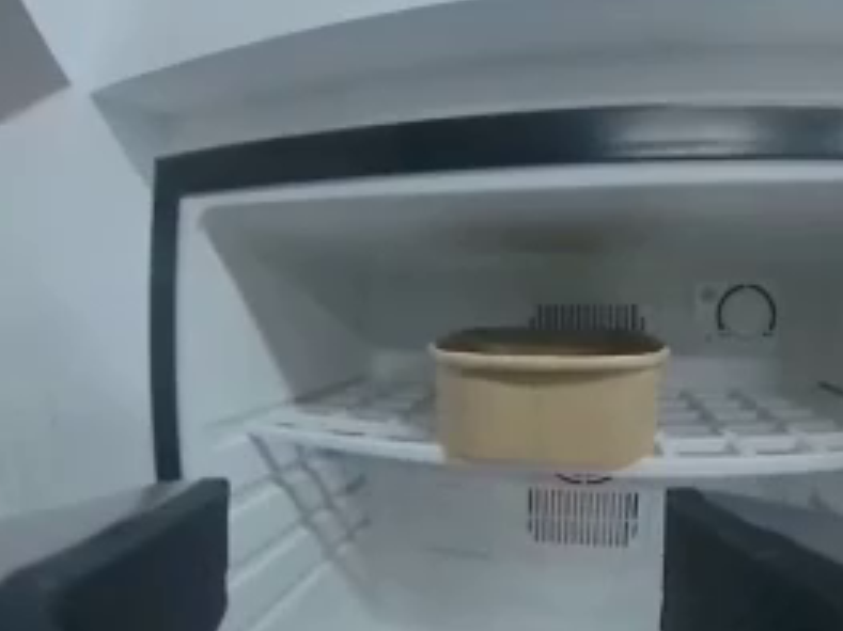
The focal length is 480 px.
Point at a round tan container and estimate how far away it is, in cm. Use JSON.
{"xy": [546, 398], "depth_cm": 18.3}
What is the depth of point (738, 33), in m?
0.49
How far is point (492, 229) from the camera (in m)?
0.27
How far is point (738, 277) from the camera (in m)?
0.33
